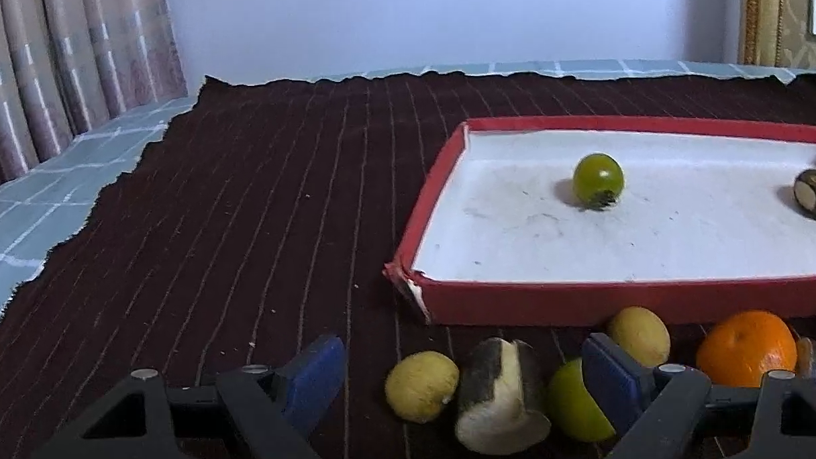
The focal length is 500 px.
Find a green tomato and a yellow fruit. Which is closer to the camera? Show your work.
Green tomato: at (597, 176), depth: about 30.4 cm
Yellow fruit: at (419, 388), depth: about 18.2 cm
Comparison: 18.2 < 30.4
Closer: yellow fruit
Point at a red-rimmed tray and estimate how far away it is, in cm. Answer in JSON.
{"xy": [705, 237], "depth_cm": 28.1}
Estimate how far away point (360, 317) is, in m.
0.250
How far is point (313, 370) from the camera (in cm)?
11.3
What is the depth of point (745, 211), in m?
0.299
